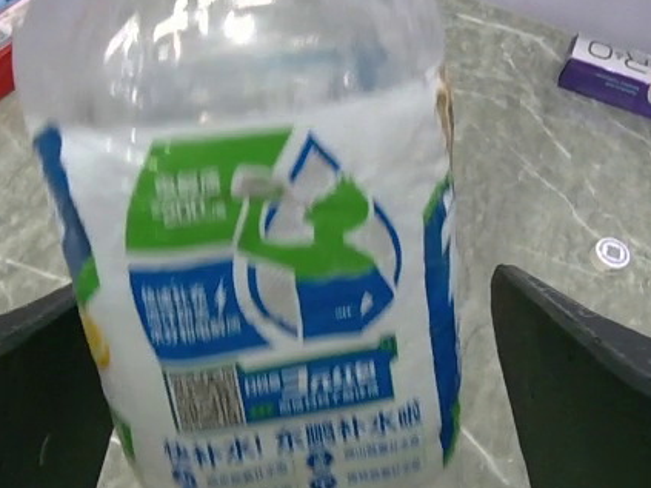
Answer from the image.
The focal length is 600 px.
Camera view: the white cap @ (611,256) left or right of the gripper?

right

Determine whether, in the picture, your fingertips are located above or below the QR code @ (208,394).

above

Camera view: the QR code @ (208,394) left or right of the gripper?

left

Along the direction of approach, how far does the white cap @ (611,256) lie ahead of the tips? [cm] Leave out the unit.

21

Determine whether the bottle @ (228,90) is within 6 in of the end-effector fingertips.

yes

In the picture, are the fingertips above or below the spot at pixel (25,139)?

below

